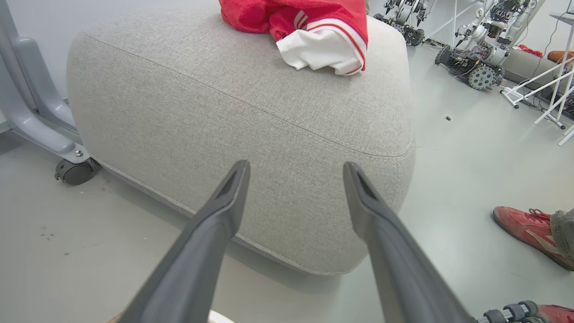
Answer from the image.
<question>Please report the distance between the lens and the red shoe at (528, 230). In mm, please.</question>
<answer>650 millimeters</answer>
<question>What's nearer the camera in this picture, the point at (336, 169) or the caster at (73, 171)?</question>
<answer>The point at (336, 169)</answer>
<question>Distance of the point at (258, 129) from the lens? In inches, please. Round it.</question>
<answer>11 inches</answer>
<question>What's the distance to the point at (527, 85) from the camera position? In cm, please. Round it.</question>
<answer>190 centimeters</answer>
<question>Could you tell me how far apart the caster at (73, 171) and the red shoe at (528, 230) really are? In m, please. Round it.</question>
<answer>1.17 meters</answer>
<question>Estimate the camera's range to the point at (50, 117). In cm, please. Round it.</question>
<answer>51 centimeters</answer>
